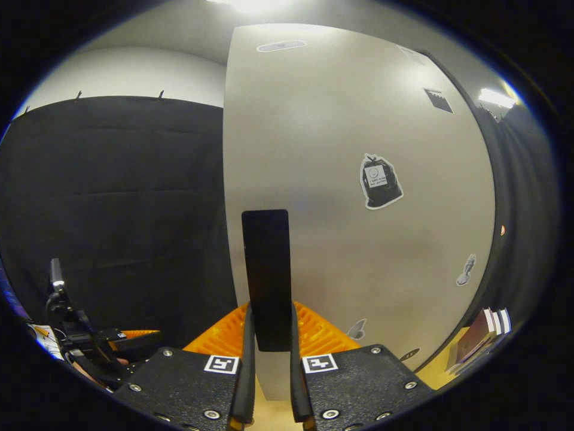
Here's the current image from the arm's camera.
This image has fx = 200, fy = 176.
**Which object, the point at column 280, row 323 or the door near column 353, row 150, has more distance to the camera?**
The door near column 353, row 150.

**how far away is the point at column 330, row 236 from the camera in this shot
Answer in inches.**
5.9 inches.

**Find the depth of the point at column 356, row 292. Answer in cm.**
14.4 centimetres.

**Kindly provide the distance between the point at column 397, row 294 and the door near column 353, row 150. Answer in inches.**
5.5 inches.

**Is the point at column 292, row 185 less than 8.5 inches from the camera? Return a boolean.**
True

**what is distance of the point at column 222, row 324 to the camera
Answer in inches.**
3.9 inches.

